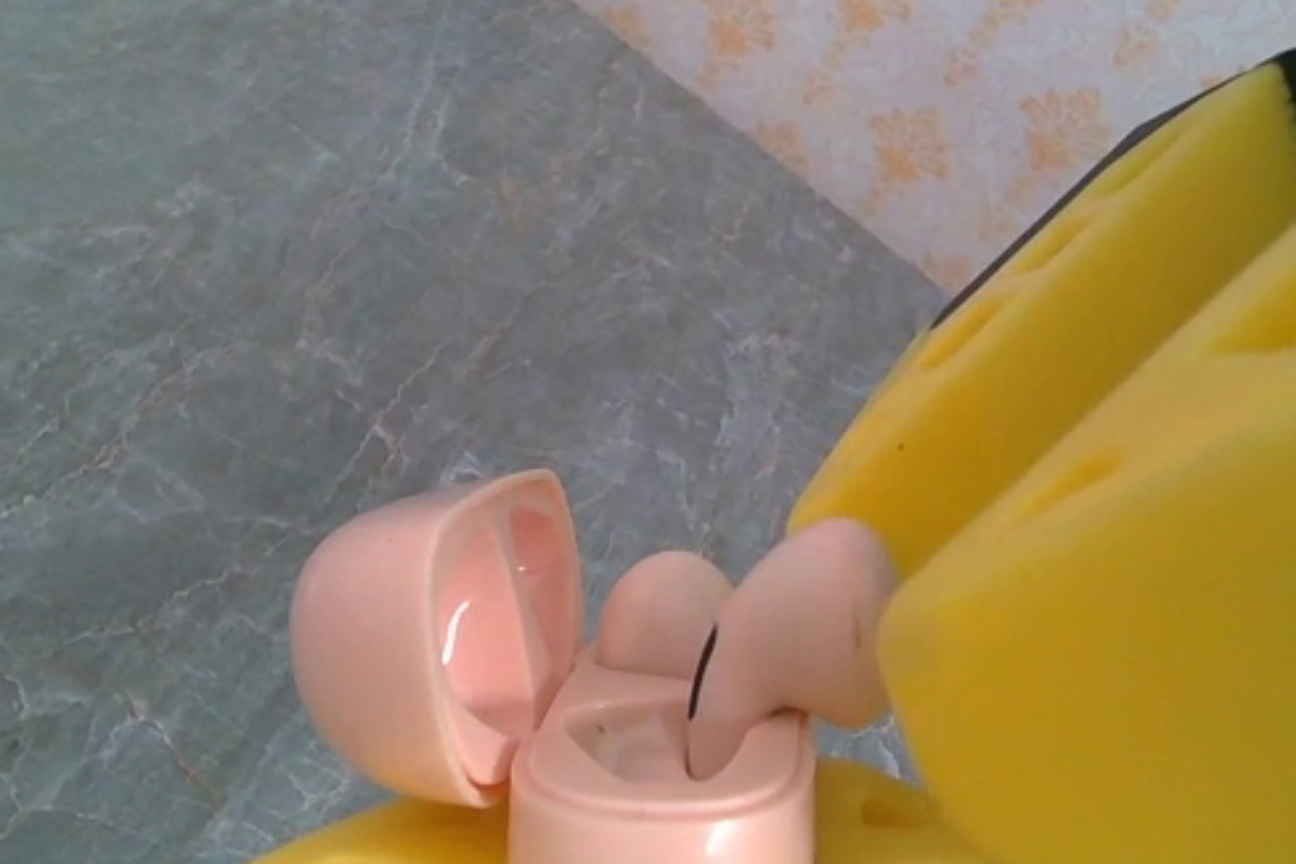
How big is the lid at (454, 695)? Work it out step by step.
True span ≈ 2.1 cm
Edges: (412, 499), (478, 805)
Span in the image = √((478 − 412)² + (805 − 499)²) = 313 px
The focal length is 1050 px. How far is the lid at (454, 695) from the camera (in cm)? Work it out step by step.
Depth = focal length × true span / span in the image = 1050 × 2.1 / 313 = 7.0 cm
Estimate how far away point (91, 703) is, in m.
0.26
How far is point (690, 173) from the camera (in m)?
0.58
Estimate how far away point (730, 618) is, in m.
0.08
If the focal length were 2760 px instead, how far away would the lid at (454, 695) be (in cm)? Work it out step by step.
Depth = focal length × true span / span in the image = 2760 × 2.1 / 313 = 18.5 cm
